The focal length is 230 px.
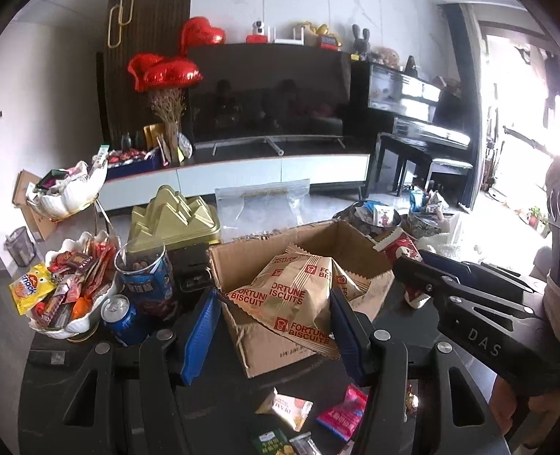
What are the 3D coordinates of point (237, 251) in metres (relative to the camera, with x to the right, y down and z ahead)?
(-0.063, 0.035, 0.327)

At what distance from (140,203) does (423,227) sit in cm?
147.8

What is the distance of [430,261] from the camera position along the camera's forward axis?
14.8 centimetres

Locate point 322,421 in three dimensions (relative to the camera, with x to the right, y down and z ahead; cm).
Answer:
(6.1, 26.0, 21.5)

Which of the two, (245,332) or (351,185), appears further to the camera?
(351,185)

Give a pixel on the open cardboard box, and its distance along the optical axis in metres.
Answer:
(348,237), 0.376 metres

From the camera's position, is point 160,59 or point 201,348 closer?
point 201,348

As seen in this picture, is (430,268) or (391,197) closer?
(430,268)

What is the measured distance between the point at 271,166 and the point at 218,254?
112.1 centimetres

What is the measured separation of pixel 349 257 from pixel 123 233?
1341mm

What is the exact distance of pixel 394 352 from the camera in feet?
0.209

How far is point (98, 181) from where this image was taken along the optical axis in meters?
0.316

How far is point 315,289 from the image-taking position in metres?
0.109

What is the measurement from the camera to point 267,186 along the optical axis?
18.05 inches

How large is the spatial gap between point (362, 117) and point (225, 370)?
177.2 cm

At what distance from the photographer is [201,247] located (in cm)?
41.7

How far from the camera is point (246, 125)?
145.3 cm

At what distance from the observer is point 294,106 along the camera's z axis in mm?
1452
